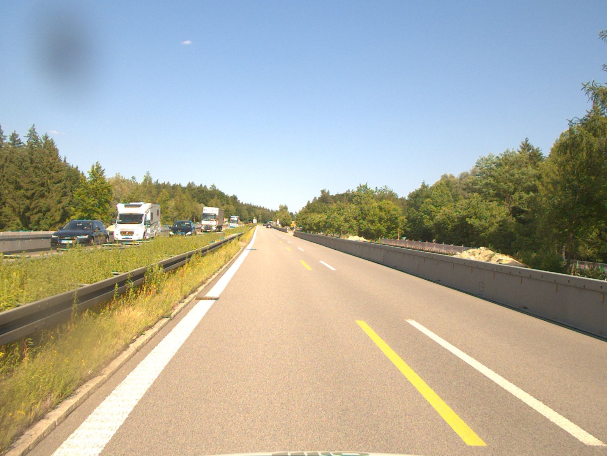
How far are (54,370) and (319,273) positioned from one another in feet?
49.9

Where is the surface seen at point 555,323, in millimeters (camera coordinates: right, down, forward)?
(4091, 1479, 10056)

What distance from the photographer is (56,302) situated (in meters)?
6.47

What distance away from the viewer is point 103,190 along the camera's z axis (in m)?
71.6

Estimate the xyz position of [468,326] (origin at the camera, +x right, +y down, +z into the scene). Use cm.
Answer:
(260, 148, 975)

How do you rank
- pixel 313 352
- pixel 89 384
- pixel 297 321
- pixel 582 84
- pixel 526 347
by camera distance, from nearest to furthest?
1. pixel 89 384
2. pixel 313 352
3. pixel 526 347
4. pixel 297 321
5. pixel 582 84

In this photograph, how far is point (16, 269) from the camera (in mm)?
6778

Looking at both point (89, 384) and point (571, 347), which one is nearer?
point (89, 384)

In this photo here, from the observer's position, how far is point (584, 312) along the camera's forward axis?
9.72 metres

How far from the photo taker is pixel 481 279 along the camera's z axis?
571 inches

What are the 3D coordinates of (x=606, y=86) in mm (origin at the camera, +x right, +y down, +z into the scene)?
(11117, -4962, 22767)

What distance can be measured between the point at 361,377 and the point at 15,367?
10.7ft

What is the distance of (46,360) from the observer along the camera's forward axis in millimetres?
5664

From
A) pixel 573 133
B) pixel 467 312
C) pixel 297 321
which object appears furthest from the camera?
pixel 573 133

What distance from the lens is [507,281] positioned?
1292 centimetres

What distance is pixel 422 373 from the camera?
260 inches

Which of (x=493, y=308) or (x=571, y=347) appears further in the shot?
(x=493, y=308)

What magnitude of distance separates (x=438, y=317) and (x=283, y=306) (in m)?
2.99

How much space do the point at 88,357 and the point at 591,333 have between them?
7013mm

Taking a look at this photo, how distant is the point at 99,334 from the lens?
6.90 metres

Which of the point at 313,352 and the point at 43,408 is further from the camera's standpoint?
the point at 313,352

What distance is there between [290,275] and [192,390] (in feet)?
44.7

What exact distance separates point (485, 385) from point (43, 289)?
4777 mm
